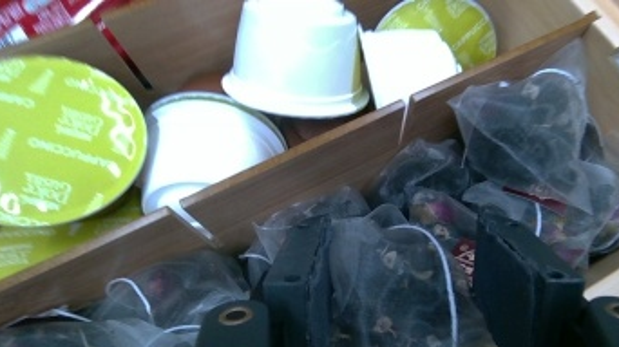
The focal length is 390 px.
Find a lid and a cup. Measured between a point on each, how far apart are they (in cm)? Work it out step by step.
Lid: pixel (66, 129), depth ≈ 11.2 cm
Cup: pixel (292, 76), depth ≈ 12.5 cm
Difference in the image plane ≈ 6.5 cm
Depth difference = 12.5 - 11.2 = 1.3 cm
Straight-line distance = √(difference in the image plane² + depth difference²) = √(6.5² + 1.3²) = 6.6 cm
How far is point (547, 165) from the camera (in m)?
0.118
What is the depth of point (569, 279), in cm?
6.6
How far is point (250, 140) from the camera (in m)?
0.130
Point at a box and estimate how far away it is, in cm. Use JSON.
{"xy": [174, 33], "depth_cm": 13.3}
